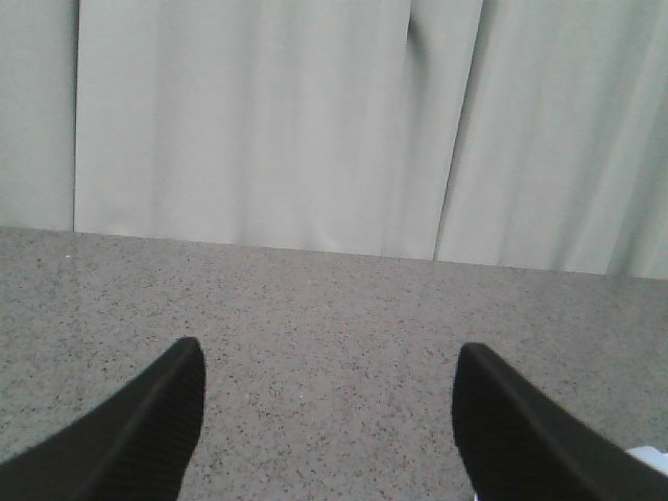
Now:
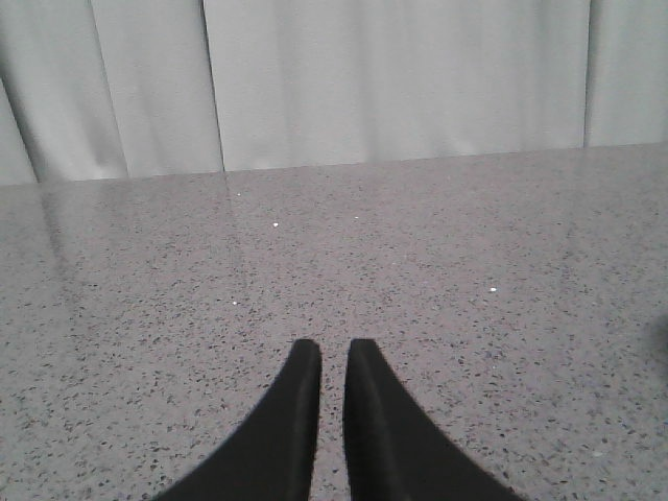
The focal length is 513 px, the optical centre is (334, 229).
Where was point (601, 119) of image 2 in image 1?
[450, 238]
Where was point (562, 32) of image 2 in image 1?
[428, 159]
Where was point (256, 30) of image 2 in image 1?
[132, 97]
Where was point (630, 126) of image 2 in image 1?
[473, 248]
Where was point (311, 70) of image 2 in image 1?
[188, 146]
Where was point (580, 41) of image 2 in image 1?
[442, 169]
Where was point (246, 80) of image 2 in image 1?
[114, 143]
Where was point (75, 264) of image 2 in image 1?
out of view
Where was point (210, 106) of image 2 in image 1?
[67, 162]
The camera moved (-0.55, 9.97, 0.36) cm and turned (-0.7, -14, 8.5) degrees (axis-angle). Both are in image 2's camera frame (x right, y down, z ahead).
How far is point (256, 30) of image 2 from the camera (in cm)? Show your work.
Match in image 1: (132, 97)
Lens distortion: small
Without the rotation = (132, 97) rotated by (0.7, 14, -8.5) degrees = (250, 120)
Parallax in y = 120 - 30 = 90 px
Pixels from centre = 120 - 229 = -109 px
Depth = (focal length * move down - pixels from centre * move ahead) / parallax = (513 * 9.97 - (-109) * 0.36) / 90 = (5114.61 - (-39.24)) / 90 = 5153.85 / 90 = 57.3 cm
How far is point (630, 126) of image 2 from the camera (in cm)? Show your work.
Match in image 1: (473, 248)
Lens distortion: small
Without the rotation = (473, 248) rotated by (0.7, 14, -8.5) degrees = (621, 210)
Parallax in y = 210 - 126 = 84 px
Pixels from centre = 210 - 229 = -19 px
Depth = (focal length * move down - pixels from centre * move ahead) / parallax = (513 * 9.97 - (-19) * 0.36) / 84 = (5114.61 - (-6.84)) / 84 = 5121.45 / 84 = 61.0 cm
